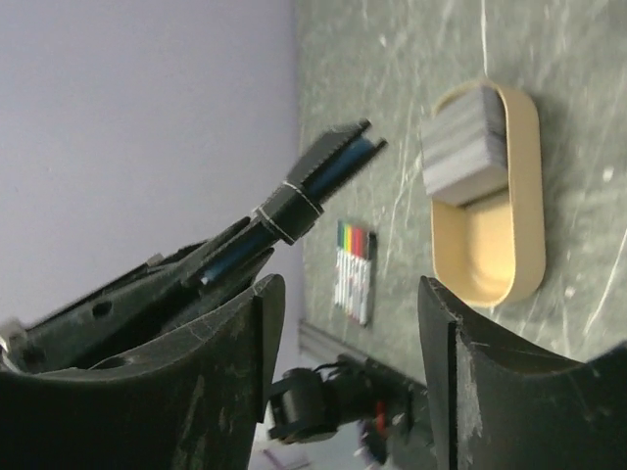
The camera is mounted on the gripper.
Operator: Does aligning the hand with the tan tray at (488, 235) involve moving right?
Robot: Yes.
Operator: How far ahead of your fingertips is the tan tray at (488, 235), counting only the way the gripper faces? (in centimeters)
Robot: About 17.7 cm.
